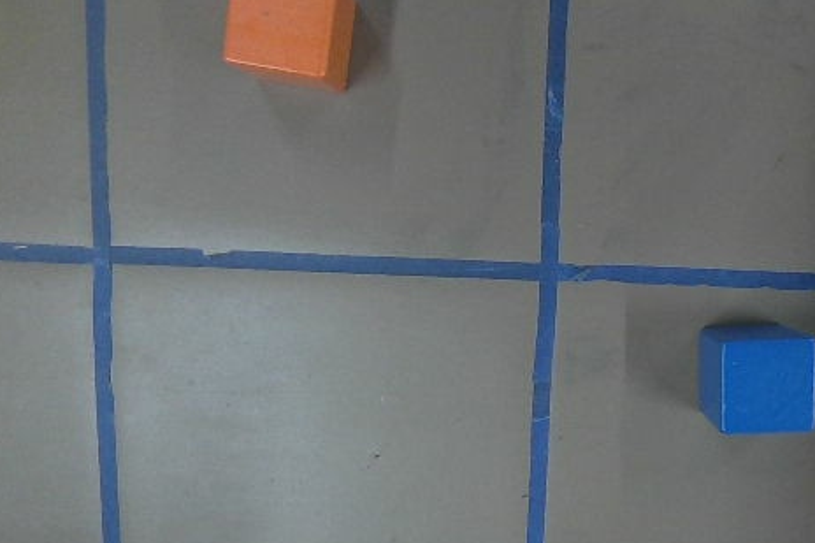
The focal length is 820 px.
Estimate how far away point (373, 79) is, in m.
0.43
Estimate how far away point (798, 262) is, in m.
0.45
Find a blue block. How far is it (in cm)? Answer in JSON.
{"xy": [757, 366], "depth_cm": 41.1}
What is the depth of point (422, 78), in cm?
43.2
